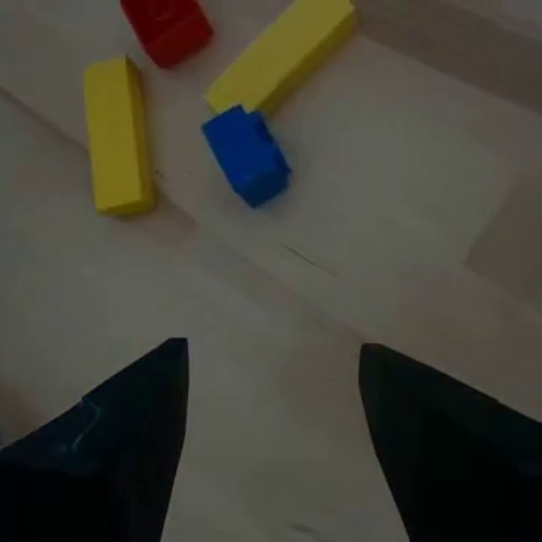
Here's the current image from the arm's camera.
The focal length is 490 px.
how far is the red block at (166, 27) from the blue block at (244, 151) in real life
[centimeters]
7.8

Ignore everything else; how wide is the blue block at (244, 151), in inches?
0.9

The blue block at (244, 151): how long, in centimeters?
4.1

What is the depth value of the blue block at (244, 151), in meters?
0.192

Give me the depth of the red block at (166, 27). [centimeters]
22.1

